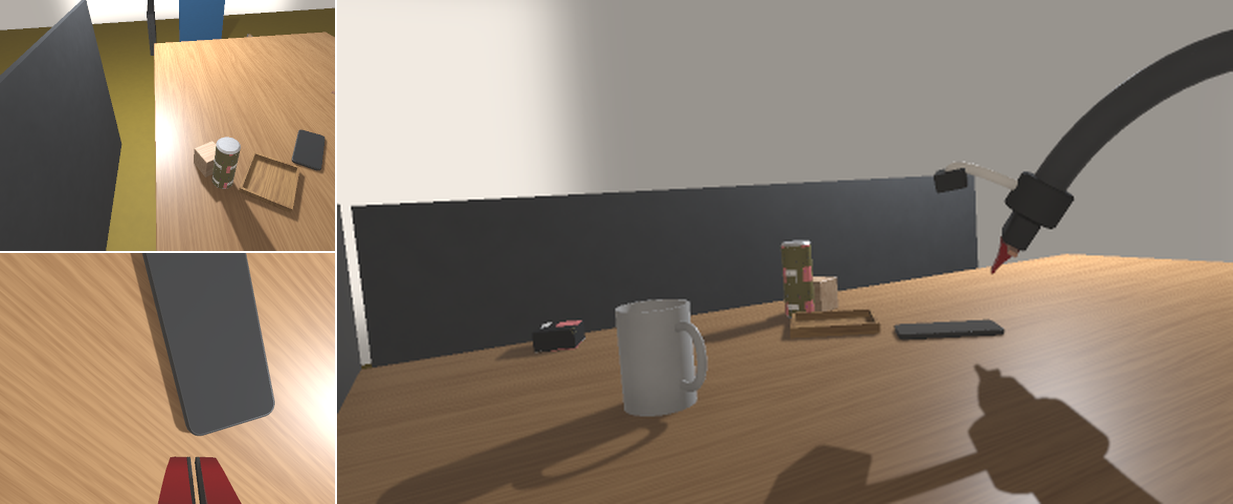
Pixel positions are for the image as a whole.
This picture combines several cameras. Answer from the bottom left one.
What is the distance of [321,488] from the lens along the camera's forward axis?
244mm

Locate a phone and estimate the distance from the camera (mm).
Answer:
(209, 322), 207 mm

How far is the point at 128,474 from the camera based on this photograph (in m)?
0.212

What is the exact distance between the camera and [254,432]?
0.229 metres

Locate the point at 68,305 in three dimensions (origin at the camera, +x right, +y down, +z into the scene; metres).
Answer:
(-0.069, -0.050, 0.196)

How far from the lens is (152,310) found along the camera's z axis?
0.207 m

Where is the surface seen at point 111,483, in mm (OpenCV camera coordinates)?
(-43, 80, 210)

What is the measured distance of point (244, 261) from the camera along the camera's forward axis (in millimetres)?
208

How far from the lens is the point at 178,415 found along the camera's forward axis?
216mm

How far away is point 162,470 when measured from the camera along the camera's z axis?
0.217 m

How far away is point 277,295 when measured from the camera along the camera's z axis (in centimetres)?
22.4
